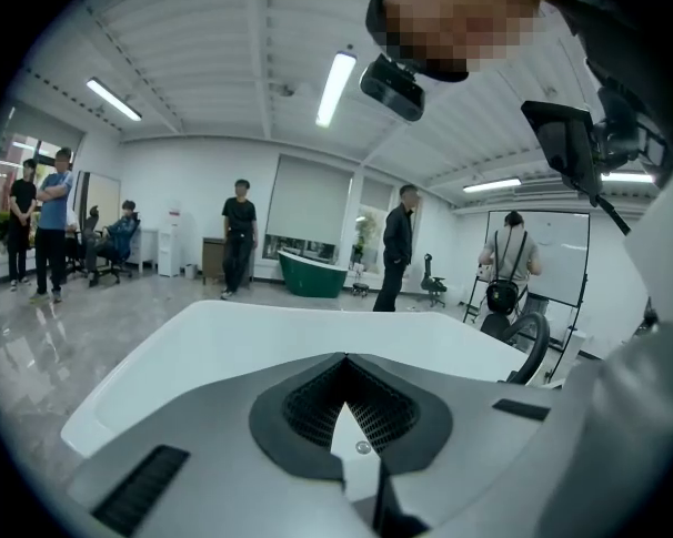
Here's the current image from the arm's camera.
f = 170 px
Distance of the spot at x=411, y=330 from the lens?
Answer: 0.89 metres
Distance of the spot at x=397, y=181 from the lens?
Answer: 3.46 metres
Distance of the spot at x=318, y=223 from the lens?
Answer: 3.31 metres
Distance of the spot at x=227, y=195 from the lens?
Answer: 2.63 metres
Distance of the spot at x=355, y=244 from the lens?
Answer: 3.53 metres
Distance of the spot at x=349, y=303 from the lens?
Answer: 2.77 metres
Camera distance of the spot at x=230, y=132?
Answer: 2.22 metres
